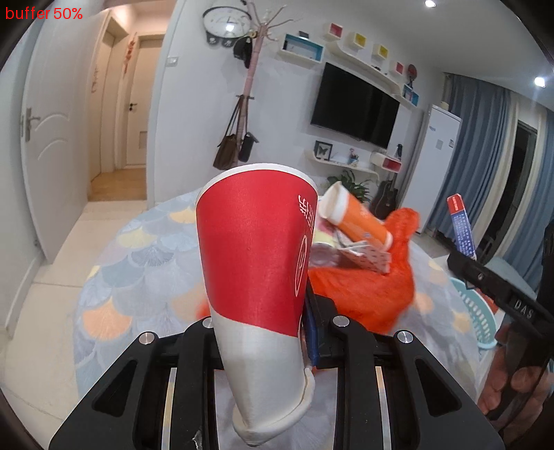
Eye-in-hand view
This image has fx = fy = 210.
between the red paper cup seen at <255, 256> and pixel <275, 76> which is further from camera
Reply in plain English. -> My answer is pixel <275, 76>.
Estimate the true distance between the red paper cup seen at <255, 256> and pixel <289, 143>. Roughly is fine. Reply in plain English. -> Looks like 6ft.
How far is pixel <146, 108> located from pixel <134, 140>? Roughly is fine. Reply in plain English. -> roughly 2ft
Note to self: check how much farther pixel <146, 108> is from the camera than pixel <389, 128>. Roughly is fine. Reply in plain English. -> 1ft.
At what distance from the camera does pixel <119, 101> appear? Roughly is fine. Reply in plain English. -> Looks like 7ft.
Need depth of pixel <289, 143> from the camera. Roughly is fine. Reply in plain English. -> Approximately 6ft.
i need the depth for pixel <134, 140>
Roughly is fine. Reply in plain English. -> I'd say 8ft.
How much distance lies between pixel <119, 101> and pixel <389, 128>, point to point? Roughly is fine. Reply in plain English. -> roughly 12ft
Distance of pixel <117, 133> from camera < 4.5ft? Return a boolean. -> false
